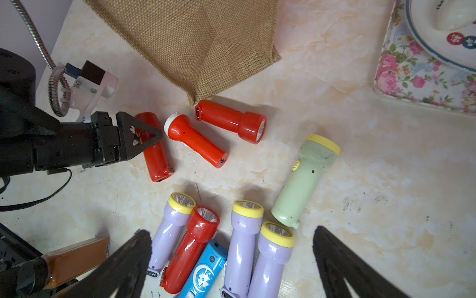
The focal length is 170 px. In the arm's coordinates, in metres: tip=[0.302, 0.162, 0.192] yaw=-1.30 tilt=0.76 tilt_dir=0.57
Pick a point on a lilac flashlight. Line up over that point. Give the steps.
Lilac flashlight: at (247, 214)
Where the gripper would land: (261, 210)
Error right in the image ≈ -0.019 m
Error up in the image ≈ -0.004 m
Image right, in the arm's axes = (cos(yaw), sin(yaw)) = (cos(-1.30), sin(-1.30)) = (0.267, -0.964)
Image up, in the arm's axes = (-sin(yaw), cos(yaw)) = (0.964, 0.267)
Move = error right · image right + error up · image up = -0.019 · (0.267, -0.964) + (-0.004) · (0.964, 0.267) = (-0.009, 0.017) m
New position = tip + move = (0.302, 0.162) + (-0.009, 0.017) = (0.293, 0.179) m
Length of the move = √((-0.009)² + 0.017²) = 0.019 m
Lined up already (within 0.02 m)? 0.019 < 0.02, so yes
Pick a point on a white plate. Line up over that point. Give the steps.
White plate: at (419, 21)
Where the gripper would land: (261, 210)
Error right in the image ≈ 0.235 m
Error up in the image ≈ 0.246 m
Image right, in the arm's axes = (cos(yaw), sin(yaw)) = (cos(-1.30), sin(-1.30)) = (0.267, -0.964)
Image up, in the arm's axes = (-sin(yaw), cos(yaw)) = (0.964, 0.267)
Move = error right · image right + error up · image up = 0.235 · (0.267, -0.964) + 0.246 · (0.964, 0.267) = (0.300, -0.161) m
New position = tip + move = (0.302, 0.162) + (0.300, -0.161) = (0.602, 0.001) m
Length of the move = √(0.300² + (-0.161)²) = 0.340 m
Lined up already (within 0.02 m)? 0.340 ≥ 0.02, so no
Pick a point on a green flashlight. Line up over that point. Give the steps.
Green flashlight: at (319, 151)
Where the gripper would land: (261, 210)
Error right in the image ≈ 0.081 m
Error up in the image ≈ 0.073 m
Image right, in the arm's axes = (cos(yaw), sin(yaw)) = (cos(-1.30), sin(-1.30)) = (0.267, -0.964)
Image up, in the arm's axes = (-sin(yaw), cos(yaw)) = (0.964, 0.267)
Move = error right · image right + error up · image up = 0.081 · (0.267, -0.964) + 0.073 · (0.964, 0.267) = (0.092, -0.059) m
New position = tip + move = (0.302, 0.162) + (0.092, -0.059) = (0.394, 0.103) m
Length of the move = √(0.092² + (-0.059)²) = 0.109 m
Lined up already (within 0.02 m)? 0.109 ≥ 0.02, so no
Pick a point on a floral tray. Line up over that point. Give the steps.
Floral tray: at (414, 78)
Where the gripper would land: (261, 210)
Error right in the image ≈ 0.225 m
Error up in the image ≈ 0.173 m
Image right, in the arm's axes = (cos(yaw), sin(yaw)) = (cos(-1.30), sin(-1.30)) = (0.267, -0.964)
Image up, in the arm's axes = (-sin(yaw), cos(yaw)) = (0.964, 0.267)
Move = error right · image right + error up · image up = 0.225 · (0.267, -0.964) + 0.173 · (0.964, 0.267) = (0.227, -0.171) m
New position = tip + move = (0.302, 0.162) + (0.227, -0.171) = (0.529, -0.009) m
Length of the move = √(0.227² + (-0.171)²) = 0.284 m
Lined up already (within 0.02 m)? 0.284 ≥ 0.02, so no
